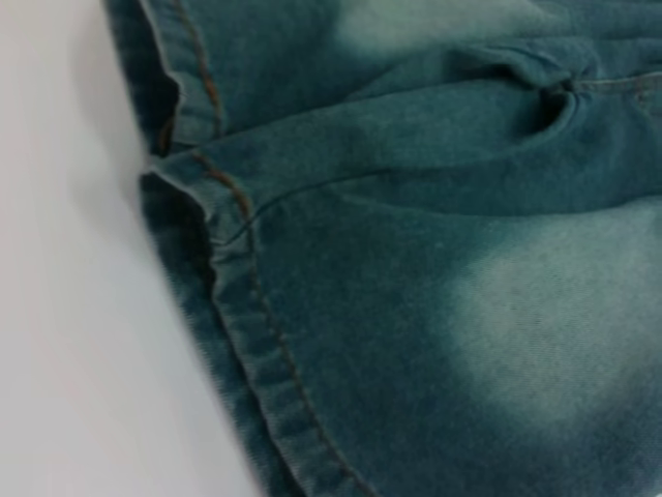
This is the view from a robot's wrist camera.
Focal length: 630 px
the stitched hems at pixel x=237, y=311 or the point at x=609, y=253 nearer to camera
Closer: the stitched hems at pixel x=237, y=311
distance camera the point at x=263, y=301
22.2 centimeters from the camera.
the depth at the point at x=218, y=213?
Close to 21.7 centimeters.
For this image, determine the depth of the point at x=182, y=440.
Estimated at 19.6 centimeters.
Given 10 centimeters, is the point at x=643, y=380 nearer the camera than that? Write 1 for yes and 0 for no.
0
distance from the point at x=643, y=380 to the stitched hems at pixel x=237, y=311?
Roughly 20.0 centimeters in a straight line.
